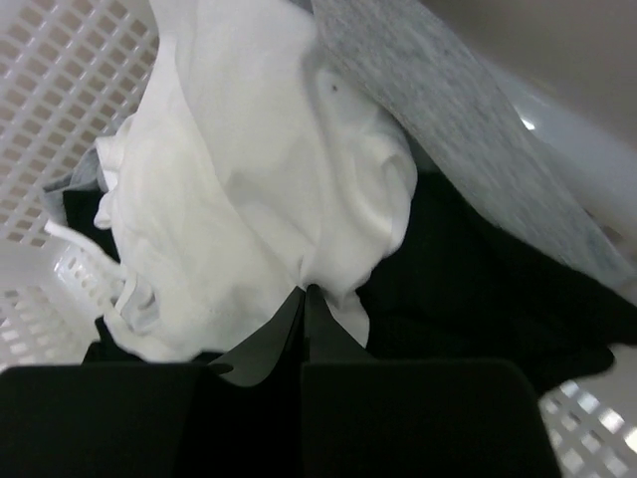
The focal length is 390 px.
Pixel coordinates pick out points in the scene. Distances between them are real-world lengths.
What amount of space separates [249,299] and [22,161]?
0.172m

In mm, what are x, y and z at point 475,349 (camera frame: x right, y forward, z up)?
(59, 149, -41)

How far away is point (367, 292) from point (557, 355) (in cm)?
7.0

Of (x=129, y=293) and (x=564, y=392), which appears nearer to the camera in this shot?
(x=564, y=392)

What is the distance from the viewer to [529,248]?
10.6cm

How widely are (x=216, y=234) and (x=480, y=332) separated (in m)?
0.113

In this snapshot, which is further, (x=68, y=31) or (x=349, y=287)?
(x=68, y=31)

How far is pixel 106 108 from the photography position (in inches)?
9.22

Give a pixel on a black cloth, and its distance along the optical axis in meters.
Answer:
(478, 289), 0.136 meters

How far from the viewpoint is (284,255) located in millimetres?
143

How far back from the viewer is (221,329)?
0.536 feet

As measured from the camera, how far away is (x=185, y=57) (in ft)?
0.527

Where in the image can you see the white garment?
(249, 168)

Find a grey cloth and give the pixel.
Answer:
(449,110)

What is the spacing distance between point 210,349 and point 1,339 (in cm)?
14.3

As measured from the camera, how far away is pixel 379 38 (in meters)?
0.095

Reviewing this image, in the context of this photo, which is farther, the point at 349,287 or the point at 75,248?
the point at 75,248

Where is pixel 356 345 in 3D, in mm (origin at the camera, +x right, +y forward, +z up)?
(8, 89, -23)

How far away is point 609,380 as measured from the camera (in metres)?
0.148

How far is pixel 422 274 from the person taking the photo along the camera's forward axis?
140 mm
